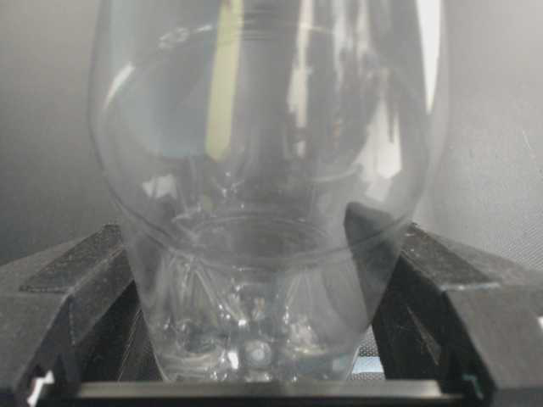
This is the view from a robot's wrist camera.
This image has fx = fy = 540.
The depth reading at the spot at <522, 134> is 20.1 cm.
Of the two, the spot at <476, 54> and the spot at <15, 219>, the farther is the spot at <476, 54>.
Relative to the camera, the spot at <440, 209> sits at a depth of 19.8 cm.
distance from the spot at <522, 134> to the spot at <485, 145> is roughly 1.4 cm
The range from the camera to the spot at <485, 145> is 20.1 cm.
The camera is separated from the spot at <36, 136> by 19.0 cm.
